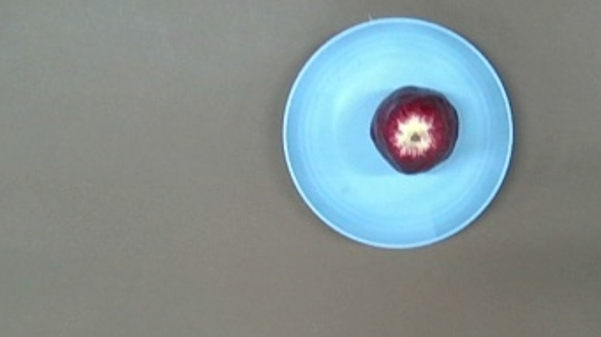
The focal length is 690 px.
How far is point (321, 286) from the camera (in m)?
0.65
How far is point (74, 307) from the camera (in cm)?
66.6
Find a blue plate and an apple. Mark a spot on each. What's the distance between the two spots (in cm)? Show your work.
Blue plate: at (379, 207), depth ≈ 62.0 cm
Apple: at (415, 131), depth ≈ 53.1 cm
Offset in the image plane ≈ 6.6 cm
Depth offset = 62.0 - 53.1 = 8.9 cm
Total distance = √(offset in the image plane² + depth offset²) = √(6.6² + 8.9²) = 11.1 cm
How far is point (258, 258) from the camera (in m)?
0.65
